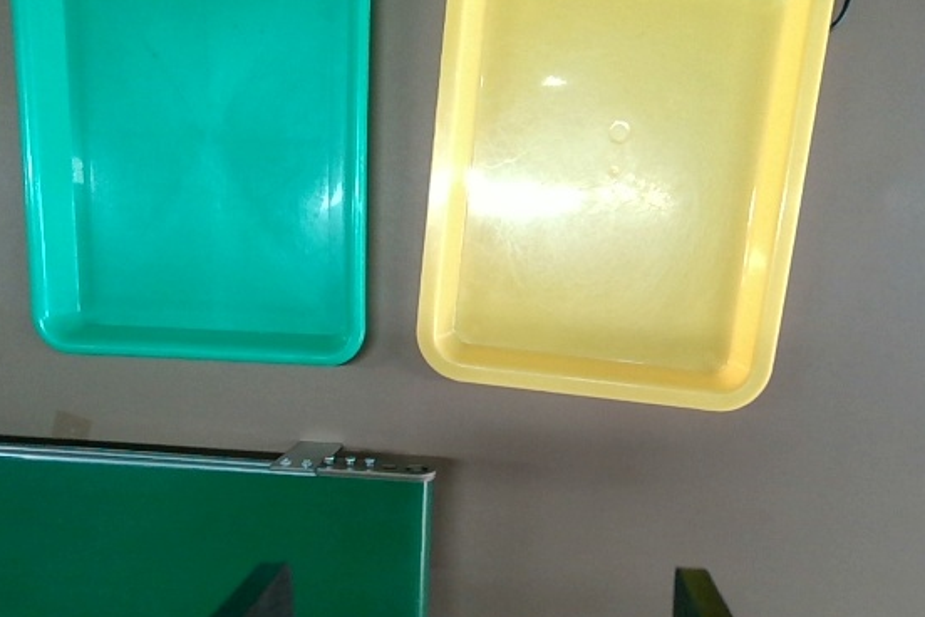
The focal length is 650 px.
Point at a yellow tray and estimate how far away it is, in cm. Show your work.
Position in the image: (630, 84)
Endpoints: (434, 144), (801, 179)
Size in the image = √((801 − 434)² + (179 − 144)²) = 369 px
Actual size ≈ 26.2 cm
Depth = focal length × actual size ÷ size in the image = 650 × 26.2 ÷ 369 = 46.2 cm
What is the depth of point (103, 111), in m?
0.488
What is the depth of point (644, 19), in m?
0.471
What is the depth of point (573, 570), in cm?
53.3
